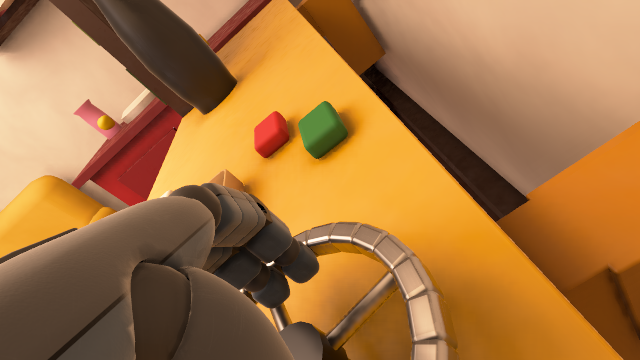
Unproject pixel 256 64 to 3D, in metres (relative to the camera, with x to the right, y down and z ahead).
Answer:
(-0.142, -0.259, 0.805)

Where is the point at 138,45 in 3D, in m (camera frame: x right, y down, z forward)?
(-0.353, -0.262, 0.699)

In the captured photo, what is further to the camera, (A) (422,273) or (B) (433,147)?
(B) (433,147)

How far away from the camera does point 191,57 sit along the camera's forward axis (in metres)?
0.726

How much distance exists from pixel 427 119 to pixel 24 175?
249.1cm

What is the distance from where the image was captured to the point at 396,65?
148.1 cm

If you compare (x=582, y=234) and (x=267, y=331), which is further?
(x=582, y=234)

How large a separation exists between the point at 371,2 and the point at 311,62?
671 mm

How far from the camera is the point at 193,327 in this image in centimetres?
6.5

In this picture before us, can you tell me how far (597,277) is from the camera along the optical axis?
0.595 ft

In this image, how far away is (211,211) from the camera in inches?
4.44

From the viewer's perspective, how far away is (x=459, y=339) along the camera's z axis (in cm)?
15.1

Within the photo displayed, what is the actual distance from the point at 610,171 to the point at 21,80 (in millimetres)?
2650

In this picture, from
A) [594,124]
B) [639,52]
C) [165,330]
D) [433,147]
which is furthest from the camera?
[433,147]

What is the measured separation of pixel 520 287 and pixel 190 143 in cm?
67.4

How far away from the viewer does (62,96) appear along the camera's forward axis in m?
2.101

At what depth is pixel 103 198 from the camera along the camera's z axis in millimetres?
2480

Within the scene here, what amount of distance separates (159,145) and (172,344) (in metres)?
1.799

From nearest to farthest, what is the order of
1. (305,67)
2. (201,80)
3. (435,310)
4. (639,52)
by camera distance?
(435,310), (639,52), (305,67), (201,80)

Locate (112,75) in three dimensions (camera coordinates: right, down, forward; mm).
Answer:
(-1205, -607, 2087)

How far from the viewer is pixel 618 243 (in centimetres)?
18.2
